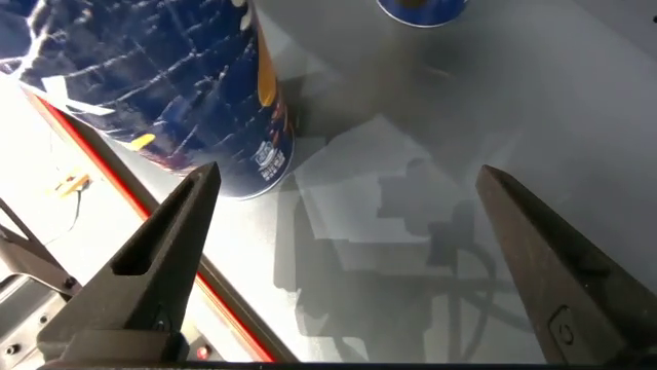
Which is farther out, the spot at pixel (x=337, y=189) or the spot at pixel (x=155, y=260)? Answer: The spot at pixel (x=337, y=189) is further.
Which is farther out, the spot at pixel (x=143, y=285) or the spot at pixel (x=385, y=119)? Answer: The spot at pixel (x=385, y=119) is further.
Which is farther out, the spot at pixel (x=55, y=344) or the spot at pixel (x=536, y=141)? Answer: The spot at pixel (x=536, y=141) is further.
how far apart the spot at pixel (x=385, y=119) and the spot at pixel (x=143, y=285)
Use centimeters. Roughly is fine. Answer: About 18 centimeters.
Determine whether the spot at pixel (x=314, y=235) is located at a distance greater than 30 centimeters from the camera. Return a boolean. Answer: False
